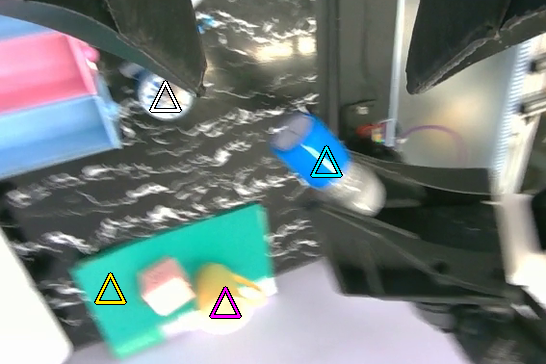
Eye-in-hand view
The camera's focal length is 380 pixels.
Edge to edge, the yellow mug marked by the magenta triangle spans 11 cm.
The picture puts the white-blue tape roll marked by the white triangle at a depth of 48 cm.
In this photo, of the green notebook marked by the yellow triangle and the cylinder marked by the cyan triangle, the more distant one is the green notebook.
